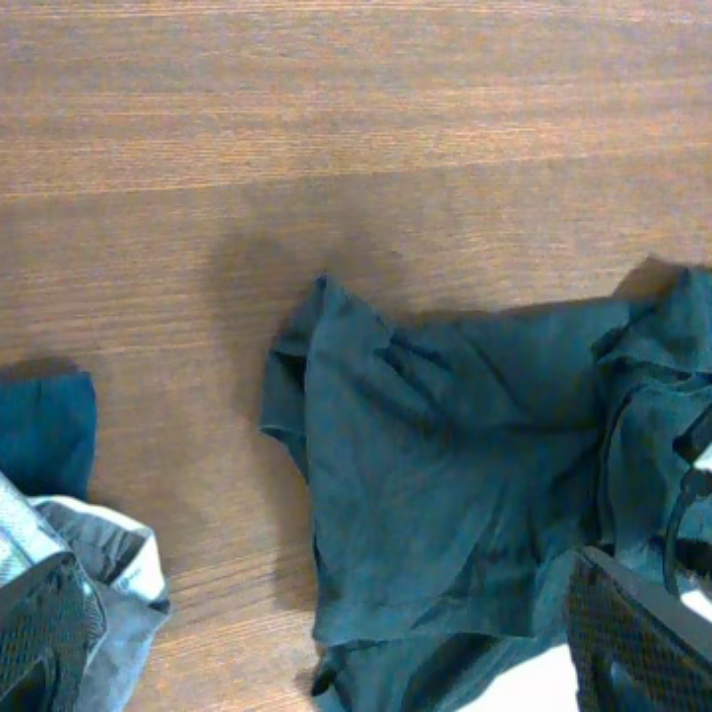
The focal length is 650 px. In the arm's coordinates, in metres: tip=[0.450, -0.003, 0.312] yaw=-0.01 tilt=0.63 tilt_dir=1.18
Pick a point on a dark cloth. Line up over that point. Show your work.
Dark cloth: pixel (26, 418)
Where the gripper would land: (194, 471)
Error right in the picture ≈ -0.095 m
Error up in the picture ≈ 0.031 m
Picture right, in the arm's axes = (cos(yaw), sin(yaw)) = (cos(-0.01), sin(-0.01)) = (1.000, -0.010)
Picture up, in the arm's axes = (-sin(yaw), cos(yaw)) = (0.010, 1.000)
Move = error right × picture right + error up × picture up = -0.095 × (1.000, -0.010) + 0.031 × (0.010, 1.000) = (-0.095, 0.032) m
Target = tip + move = (0.450, -0.003) + (-0.095, 0.032) = (0.355, 0.029) m
Length of the move = √((-0.095)² + 0.032²) = 0.100 m
Lined up before moving (within 0.02 m)? 0.100 ≥ 0.02, so no
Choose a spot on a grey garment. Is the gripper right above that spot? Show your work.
Grey garment: pixel (111, 542)
Where the gripper would land: (194, 471)
Error right in the picture ≈ -0.046 m
Error up in the picture ≈ -0.038 m
Picture right, in the arm's axes = (cos(yaw), sin(yaw)) = (cos(-0.01), sin(-0.01)) = (1.000, -0.010)
Picture up, in the arm's axes = (-sin(yaw), cos(yaw)) = (0.010, 1.000)
Move = error right × picture right + error up × picture up = -0.046 × (1.000, -0.010) + (-0.038) × (0.010, 1.000) = (-0.046, -0.038) m
Target = tip + move = (0.450, -0.003) + (-0.046, -0.038) = (0.404, -0.041) m
Length of the move = √((-0.046)² + (-0.038)²) = 0.060 m
Lined up (within 0.02 m)? 0.060 ≥ 0.02, so no
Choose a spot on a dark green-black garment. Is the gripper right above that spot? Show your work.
Dark green-black garment: pixel (475, 432)
Where the gripper would land: (194, 471)
Error right in the picture ≈ 0.186 m
Error up in the picture ≈ 0.027 m
Picture right, in the arm's axes = (cos(yaw), sin(yaw)) = (cos(-0.01), sin(-0.01)) = (1.000, -0.010)
Picture up, in the arm's axes = (-sin(yaw), cos(yaw)) = (0.010, 1.000)
Move = error right × picture right + error up × picture up = 0.186 × (1.000, -0.010) + 0.027 × (0.010, 1.000) = (0.186, 0.025) m
Target = tip + move = (0.450, -0.003) + (0.186, 0.025) = (0.636, 0.022) m
Length of the move = √(0.186² + 0.025²) = 0.188 m
Lined up (within 0.02 m)? 0.188 ≥ 0.02, so no
